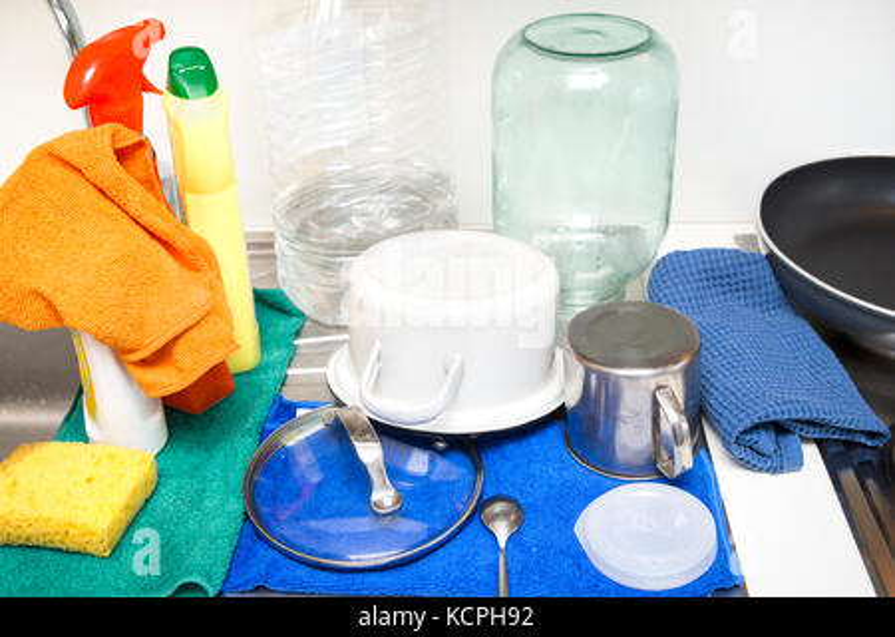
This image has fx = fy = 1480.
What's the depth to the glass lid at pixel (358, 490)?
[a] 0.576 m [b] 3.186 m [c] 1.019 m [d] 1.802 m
[c] 1.019 m
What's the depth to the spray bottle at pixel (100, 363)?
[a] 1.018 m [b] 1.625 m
[a] 1.018 m
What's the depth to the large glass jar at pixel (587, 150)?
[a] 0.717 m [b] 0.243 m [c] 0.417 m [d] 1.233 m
[d] 1.233 m
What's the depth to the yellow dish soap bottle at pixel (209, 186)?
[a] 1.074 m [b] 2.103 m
[a] 1.074 m
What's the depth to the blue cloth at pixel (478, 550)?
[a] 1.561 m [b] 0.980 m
[b] 0.980 m
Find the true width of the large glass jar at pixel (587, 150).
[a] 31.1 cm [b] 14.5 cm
[b] 14.5 cm
